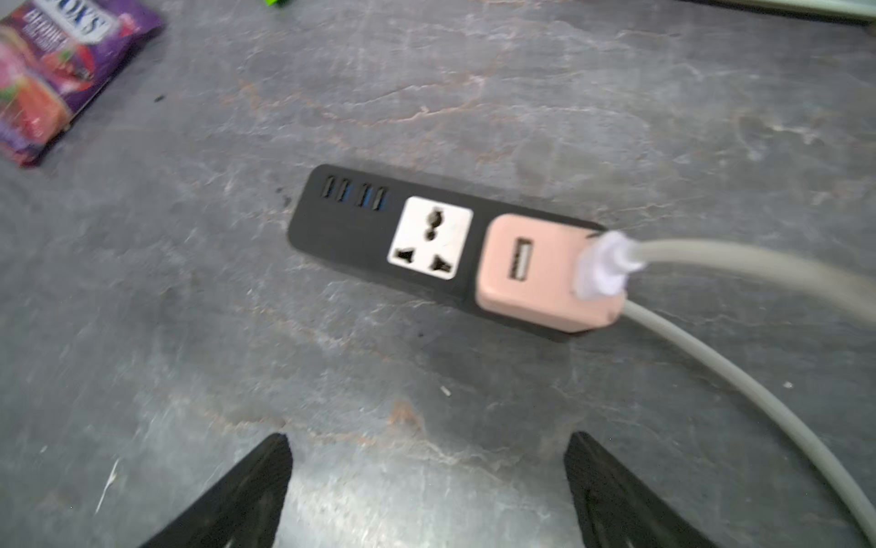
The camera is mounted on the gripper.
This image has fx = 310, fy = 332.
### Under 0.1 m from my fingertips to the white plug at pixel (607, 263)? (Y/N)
Y

